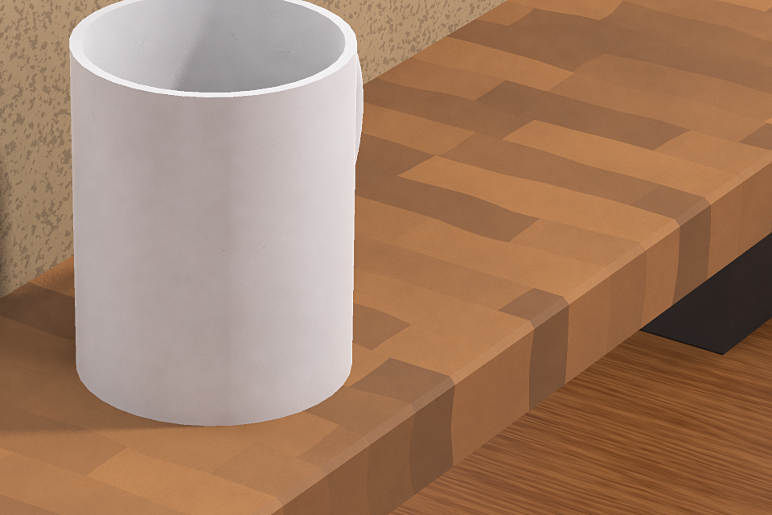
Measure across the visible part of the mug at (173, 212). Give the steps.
True size ≈ 7.6 cm
Opposite edges: (73, 212), (354, 212)
Size in the image = 354 − 73 = 281 px
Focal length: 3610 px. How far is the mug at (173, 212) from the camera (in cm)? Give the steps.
Distance = focal length × true size ÷ size in the image = 3610 × 7.6 ÷ 281 = 97.6 cm
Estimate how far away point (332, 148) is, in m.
0.96
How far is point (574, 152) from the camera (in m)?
1.14
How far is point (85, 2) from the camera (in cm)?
104.2
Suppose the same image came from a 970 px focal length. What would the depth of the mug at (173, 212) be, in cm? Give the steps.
Distance = focal length × true size ÷ size in the image = 970 × 7.6 ÷ 281 = 26.2 cm
